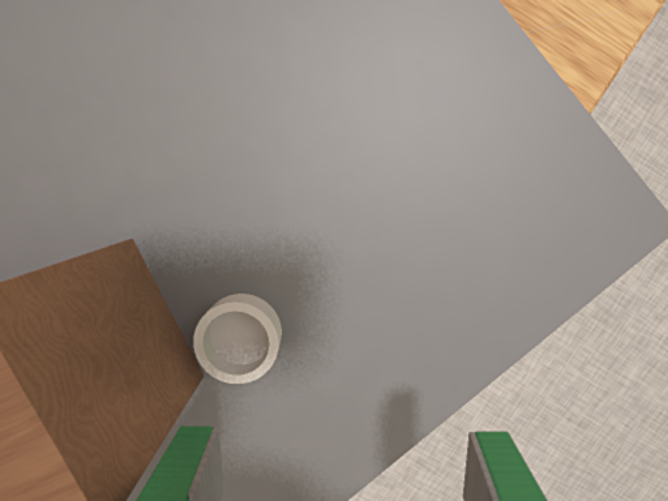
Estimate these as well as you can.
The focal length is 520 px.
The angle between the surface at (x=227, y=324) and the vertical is 90°.
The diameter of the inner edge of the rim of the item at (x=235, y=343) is 2.6 centimetres.
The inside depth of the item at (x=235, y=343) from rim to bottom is 1.1 centimetres.
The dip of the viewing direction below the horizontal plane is 81°.
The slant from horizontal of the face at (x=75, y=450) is 90°.
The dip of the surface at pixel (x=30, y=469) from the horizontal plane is 0°.
